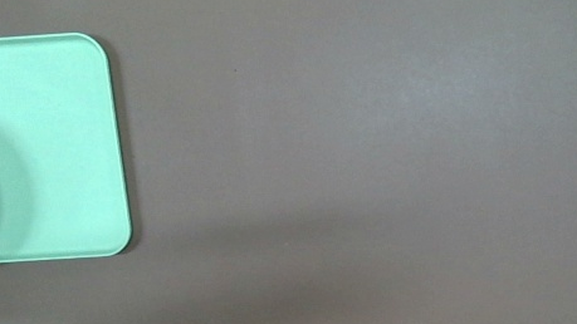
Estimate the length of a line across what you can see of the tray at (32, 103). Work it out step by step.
Physical size ≈ 26.7 cm
Edge pixels: (30, 37), (44, 259)
Size in the image = √((44 − 30)² + (259 − 37)²) = 222 px
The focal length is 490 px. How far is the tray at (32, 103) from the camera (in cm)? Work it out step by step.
Depth = focal length × physical size / size in the image = 490 × 26.7 / 222 = 58.9 cm
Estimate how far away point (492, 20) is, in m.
0.557
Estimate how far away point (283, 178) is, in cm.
59.1
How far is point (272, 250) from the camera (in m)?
0.606
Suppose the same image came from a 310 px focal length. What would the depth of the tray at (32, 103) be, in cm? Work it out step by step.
Depth = focal length × physical size / size in the image = 310 × 26.7 / 222 = 37.3 cm
